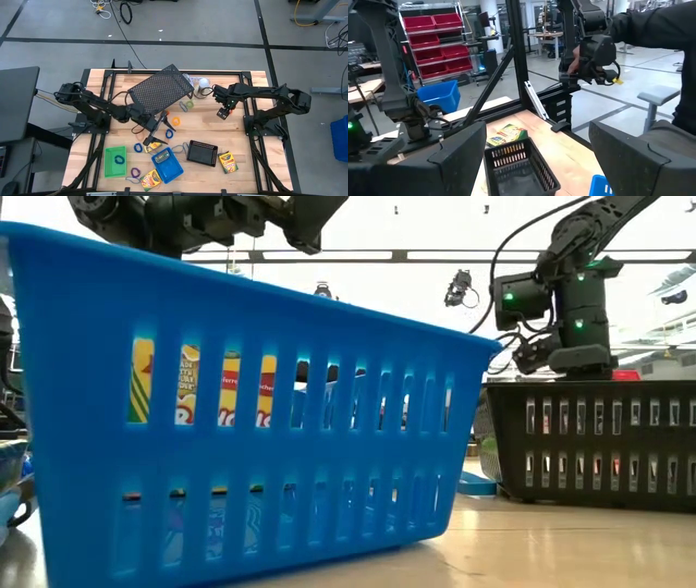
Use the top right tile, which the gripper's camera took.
<question>Is the separation between pixel (631, 108) and the camera under 5.6 m?</question>
<answer>Yes</answer>
<question>Is the separation between the crayon box near (507, 134) and the camera under 0.8 m?</question>
<answer>Yes</answer>
<question>Is the separation between pixel (424, 55) and the camera under 2 m?</question>
<answer>No</answer>
<question>Is the separation between pixel (606, 106) and the camera under 1 m?</question>
<answer>No</answer>
<question>Is the separation between pixel (635, 94) and the camera under 4 m?</question>
<answer>Yes</answer>
<question>Is the separation between pixel (560, 91) and the camera under 1 m?</question>
<answer>Yes</answer>
